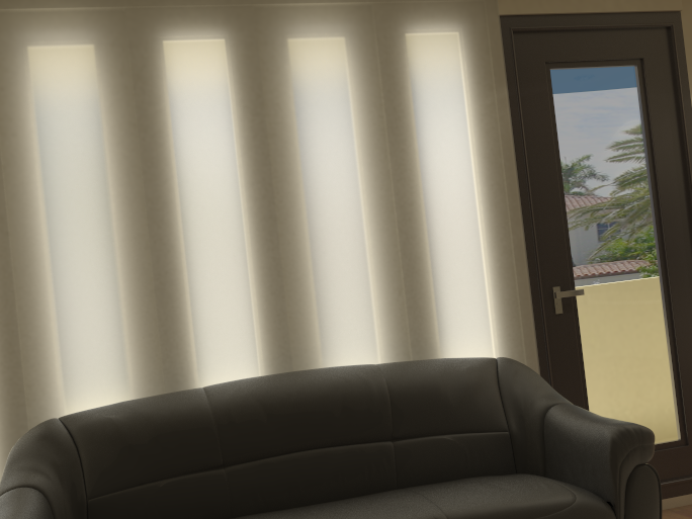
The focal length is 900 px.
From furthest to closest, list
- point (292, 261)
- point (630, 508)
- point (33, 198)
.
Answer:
point (292, 261) > point (33, 198) > point (630, 508)

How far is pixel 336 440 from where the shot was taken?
352cm

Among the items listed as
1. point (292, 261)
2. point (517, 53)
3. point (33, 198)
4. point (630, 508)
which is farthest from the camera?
point (517, 53)

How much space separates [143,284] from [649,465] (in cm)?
213

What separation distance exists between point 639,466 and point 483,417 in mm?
700

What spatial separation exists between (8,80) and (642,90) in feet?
9.80

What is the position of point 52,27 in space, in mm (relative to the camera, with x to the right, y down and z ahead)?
(-1219, -961, 3762)

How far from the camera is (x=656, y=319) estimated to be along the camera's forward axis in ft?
14.7

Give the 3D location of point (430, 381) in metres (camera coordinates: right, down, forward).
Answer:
(0.35, 0.50, 3.68)

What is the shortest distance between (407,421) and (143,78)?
5.96 ft

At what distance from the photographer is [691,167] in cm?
451

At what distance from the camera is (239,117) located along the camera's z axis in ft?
12.9

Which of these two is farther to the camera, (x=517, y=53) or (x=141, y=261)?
(x=517, y=53)

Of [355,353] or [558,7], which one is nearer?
[355,353]

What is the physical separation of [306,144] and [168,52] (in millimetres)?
705

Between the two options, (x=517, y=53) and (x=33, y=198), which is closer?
(x=33, y=198)

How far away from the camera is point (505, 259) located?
13.8 feet

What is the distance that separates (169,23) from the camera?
389 cm

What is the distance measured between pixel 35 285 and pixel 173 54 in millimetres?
1136

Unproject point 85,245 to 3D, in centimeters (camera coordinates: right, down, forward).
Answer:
(-108, -6, 374)

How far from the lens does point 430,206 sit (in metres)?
4.13

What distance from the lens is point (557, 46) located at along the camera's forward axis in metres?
4.39

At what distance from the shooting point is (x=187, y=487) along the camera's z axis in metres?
3.35
